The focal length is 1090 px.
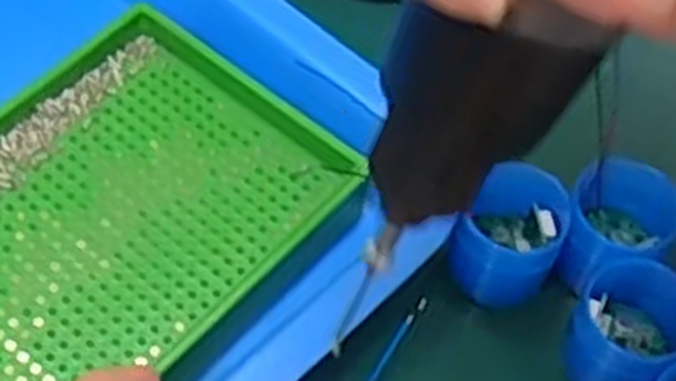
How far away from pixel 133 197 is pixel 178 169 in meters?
0.015

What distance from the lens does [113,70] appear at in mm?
323

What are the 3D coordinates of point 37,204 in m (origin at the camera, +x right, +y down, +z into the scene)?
(-0.082, 0.004, 0.296)

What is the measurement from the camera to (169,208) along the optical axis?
0.300m

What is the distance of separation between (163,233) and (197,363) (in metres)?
0.041

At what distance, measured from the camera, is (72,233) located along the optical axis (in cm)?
29.1

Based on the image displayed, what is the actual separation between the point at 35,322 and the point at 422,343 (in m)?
0.102

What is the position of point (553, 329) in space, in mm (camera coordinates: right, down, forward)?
(58, 38, 296)

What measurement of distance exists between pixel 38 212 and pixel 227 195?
0.169 feet

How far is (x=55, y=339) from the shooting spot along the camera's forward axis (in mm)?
273

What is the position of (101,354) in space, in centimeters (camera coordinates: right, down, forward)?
(-6.0, 4.1, 27.2)

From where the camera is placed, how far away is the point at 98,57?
0.322m

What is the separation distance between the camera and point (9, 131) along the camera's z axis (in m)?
0.306

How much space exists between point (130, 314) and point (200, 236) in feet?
0.098

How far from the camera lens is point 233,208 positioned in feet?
0.988

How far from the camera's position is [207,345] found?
27.6cm

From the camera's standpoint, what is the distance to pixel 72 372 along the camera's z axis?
0.268 metres
